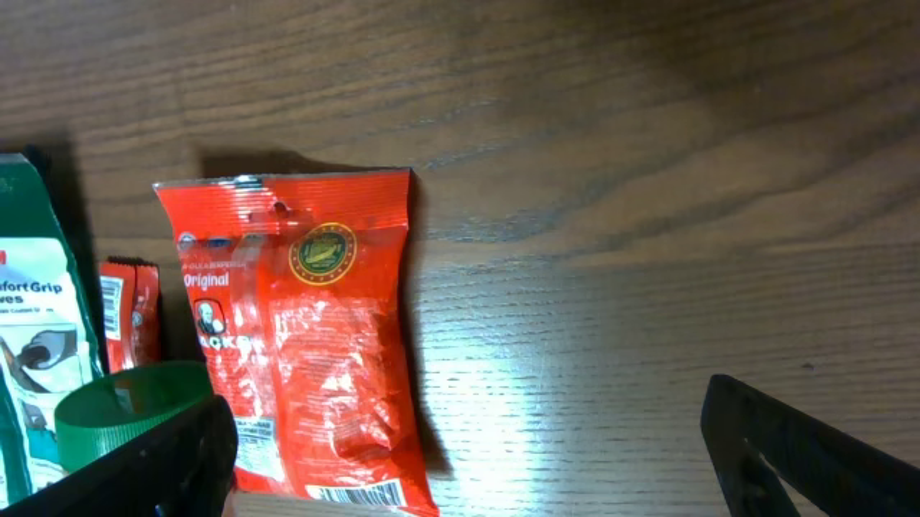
lateral move to align with the red snack bag at pixel (x=130, y=280) (millimetres; count right as positive): -170
lateral move to align with the mint-green packet at pixel (x=49, y=345) (millimetres; use signs: + is right): -221
end effector approach distance the mint-green packet at pixel (x=49, y=345) (millimetres): 134
tool tip to the red snack bag at pixel (x=130, y=280) along axis (millimetres): 140
